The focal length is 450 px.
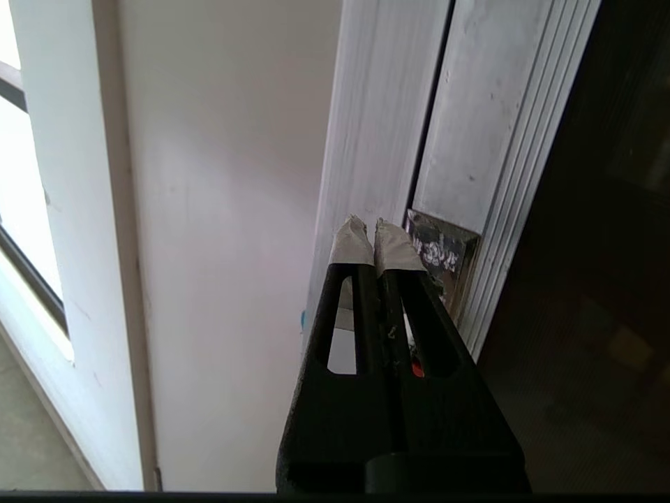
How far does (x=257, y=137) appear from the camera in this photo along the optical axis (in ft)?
1.534

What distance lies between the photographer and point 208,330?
654mm

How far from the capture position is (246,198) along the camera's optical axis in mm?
510

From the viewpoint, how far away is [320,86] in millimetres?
396

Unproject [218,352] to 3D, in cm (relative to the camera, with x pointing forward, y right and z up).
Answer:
(65.5, -17.2, -14.8)

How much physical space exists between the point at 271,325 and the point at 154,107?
0.319 meters

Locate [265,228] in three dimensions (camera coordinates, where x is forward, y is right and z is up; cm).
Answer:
(50.2, -7.8, 2.5)

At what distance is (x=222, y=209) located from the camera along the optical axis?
54.6 centimetres

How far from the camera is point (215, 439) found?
2.457 ft

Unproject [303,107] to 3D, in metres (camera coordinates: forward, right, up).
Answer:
(0.416, -0.029, 0.133)

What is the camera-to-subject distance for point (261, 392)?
2.004 feet

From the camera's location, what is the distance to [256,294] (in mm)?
551

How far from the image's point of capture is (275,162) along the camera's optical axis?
18.20 inches
